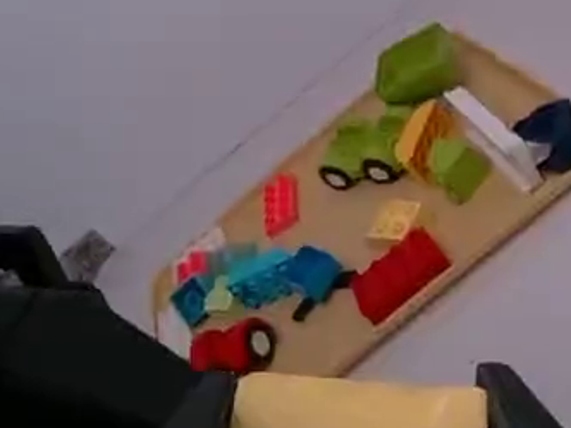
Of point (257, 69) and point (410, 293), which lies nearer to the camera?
Point (410, 293)
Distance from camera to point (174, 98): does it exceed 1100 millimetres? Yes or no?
No
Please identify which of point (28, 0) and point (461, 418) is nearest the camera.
Point (461, 418)
